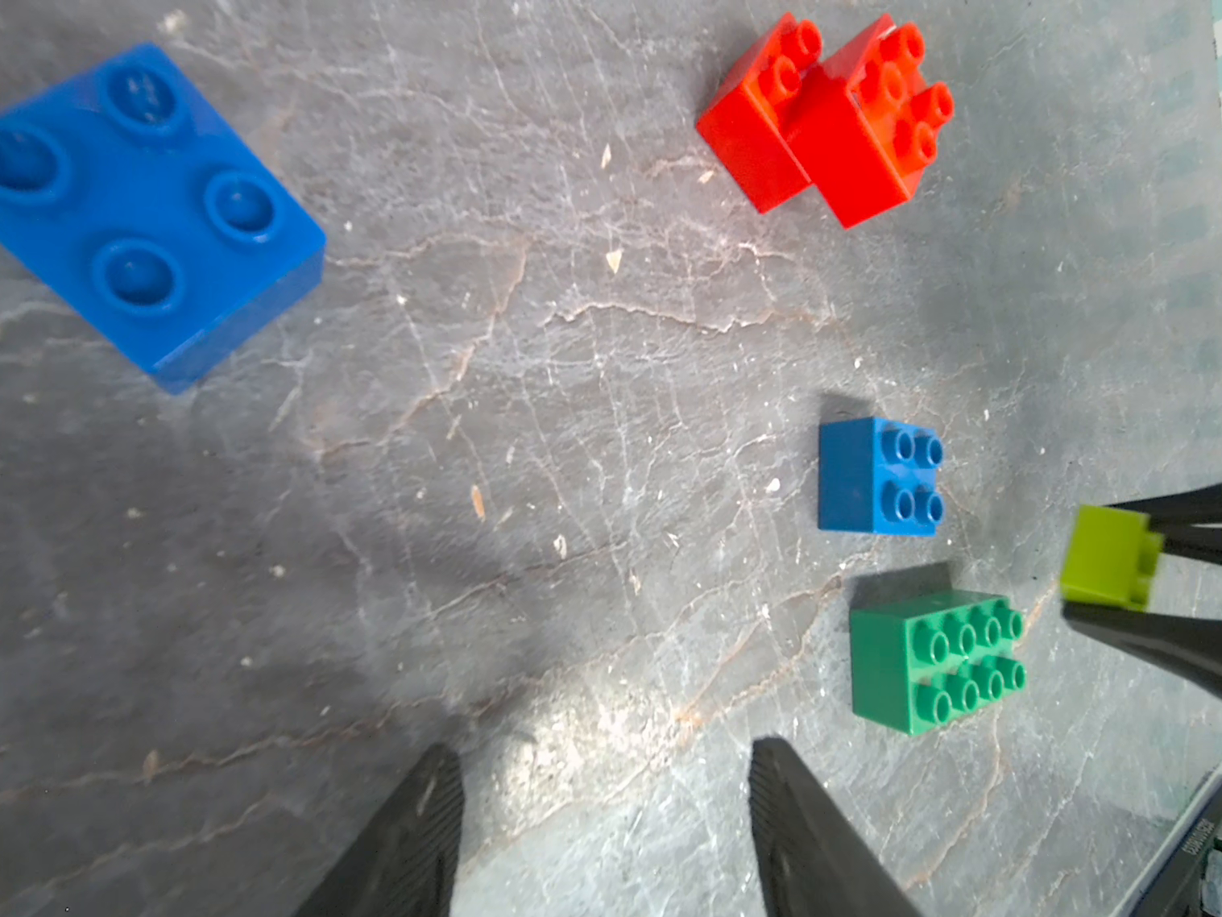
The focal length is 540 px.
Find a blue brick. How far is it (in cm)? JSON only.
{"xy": [109, 179], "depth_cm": 7.1}
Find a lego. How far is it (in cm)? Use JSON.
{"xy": [931, 649], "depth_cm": 16.0}
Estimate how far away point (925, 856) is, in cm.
19.1
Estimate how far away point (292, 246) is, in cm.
8.2
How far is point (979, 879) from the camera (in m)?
0.209
